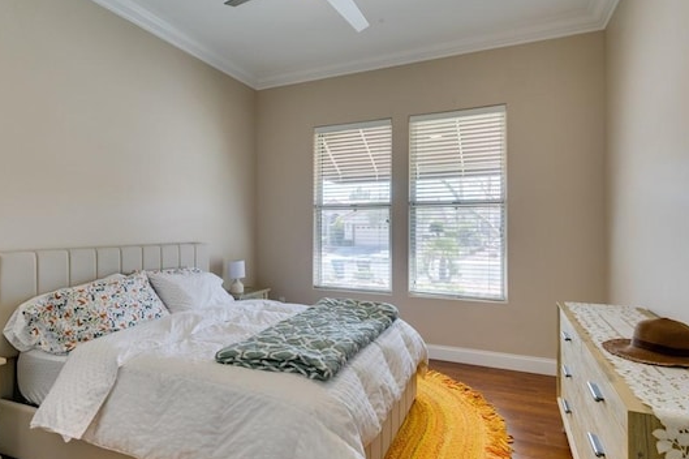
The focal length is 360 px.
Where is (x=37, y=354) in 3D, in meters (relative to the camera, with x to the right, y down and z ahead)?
(-1.70, 0.69, 2.04)

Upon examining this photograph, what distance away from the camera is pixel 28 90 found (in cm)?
229

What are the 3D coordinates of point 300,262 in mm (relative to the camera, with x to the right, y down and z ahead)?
(-502, 377, 4153)

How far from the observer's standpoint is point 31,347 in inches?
81.5

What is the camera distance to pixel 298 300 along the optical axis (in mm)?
4142

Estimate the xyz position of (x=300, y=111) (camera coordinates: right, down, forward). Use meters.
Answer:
(-0.50, -1.35, 4.12)

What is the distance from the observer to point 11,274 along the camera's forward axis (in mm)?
2110

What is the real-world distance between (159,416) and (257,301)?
51.6 inches

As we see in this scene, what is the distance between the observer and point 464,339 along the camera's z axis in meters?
3.44

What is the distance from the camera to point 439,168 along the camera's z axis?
3.55 m

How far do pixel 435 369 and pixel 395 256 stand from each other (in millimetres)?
1117

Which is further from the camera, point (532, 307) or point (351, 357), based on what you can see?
point (532, 307)

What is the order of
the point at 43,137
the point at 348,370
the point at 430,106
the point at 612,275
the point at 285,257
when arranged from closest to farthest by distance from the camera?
the point at 348,370, the point at 43,137, the point at 612,275, the point at 430,106, the point at 285,257

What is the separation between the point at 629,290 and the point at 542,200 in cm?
101

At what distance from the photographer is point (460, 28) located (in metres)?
3.13

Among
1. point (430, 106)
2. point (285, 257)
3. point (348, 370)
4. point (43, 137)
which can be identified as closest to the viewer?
point (348, 370)

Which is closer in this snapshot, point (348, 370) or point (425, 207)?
point (348, 370)

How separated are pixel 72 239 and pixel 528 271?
358 cm

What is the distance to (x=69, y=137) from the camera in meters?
2.51

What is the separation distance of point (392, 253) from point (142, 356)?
2455 mm

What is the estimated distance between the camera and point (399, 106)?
3.66 metres

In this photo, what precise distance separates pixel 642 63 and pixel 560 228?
1370mm

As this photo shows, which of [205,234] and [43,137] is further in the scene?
[205,234]
